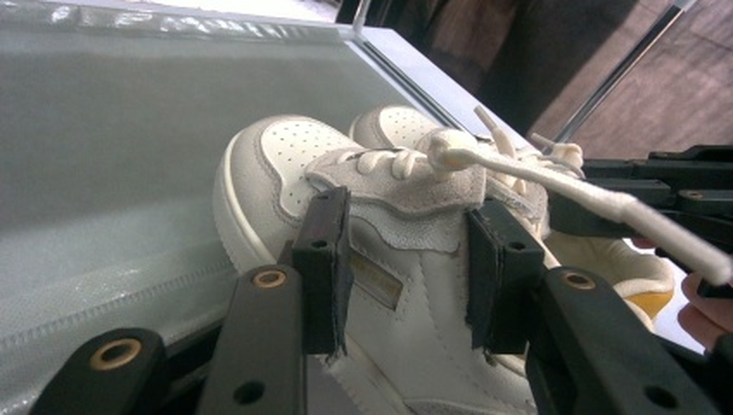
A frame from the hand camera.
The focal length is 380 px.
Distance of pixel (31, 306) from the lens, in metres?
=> Approximately 0.137 metres.
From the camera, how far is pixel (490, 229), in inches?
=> About 3.2 inches.
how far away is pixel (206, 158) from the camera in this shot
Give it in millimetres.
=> Around 221 millimetres.
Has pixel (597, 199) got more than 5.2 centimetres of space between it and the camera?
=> yes
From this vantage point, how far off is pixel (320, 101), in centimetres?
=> I'd say 31.6 centimetres.
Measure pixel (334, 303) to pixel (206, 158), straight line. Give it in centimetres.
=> Estimated: 17.6 centimetres.
